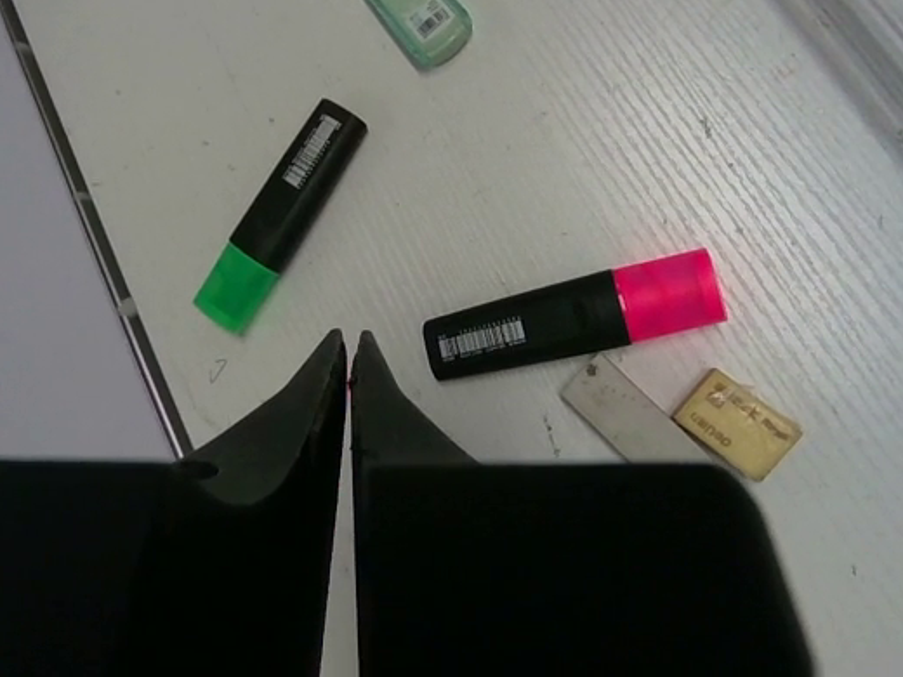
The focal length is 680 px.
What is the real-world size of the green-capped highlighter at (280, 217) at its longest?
10 centimetres end to end.
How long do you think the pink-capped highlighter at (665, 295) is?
Roughly 10 centimetres.
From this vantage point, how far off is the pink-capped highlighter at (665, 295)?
Depth: 23 centimetres.
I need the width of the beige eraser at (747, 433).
Something like 2 centimetres.
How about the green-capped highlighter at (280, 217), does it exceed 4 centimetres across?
No
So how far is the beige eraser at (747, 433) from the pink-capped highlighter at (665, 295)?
Around 5 centimetres, point to point.
